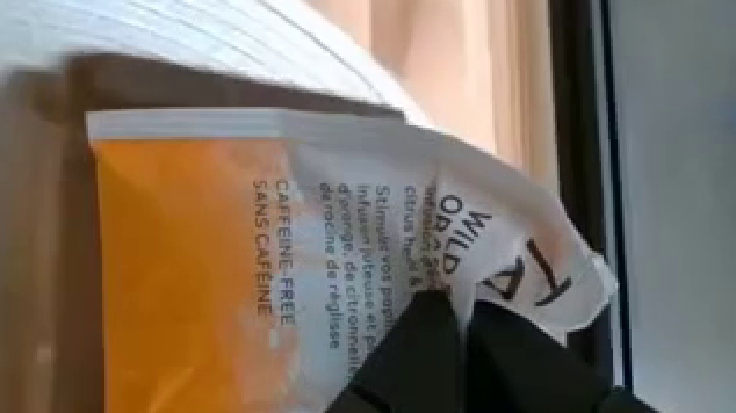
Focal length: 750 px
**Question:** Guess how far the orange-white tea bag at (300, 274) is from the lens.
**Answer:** 12.1 cm.

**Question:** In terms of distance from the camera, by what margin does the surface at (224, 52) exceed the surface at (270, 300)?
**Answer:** 7.8 cm.

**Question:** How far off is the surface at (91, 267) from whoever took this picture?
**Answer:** 16.9 cm.

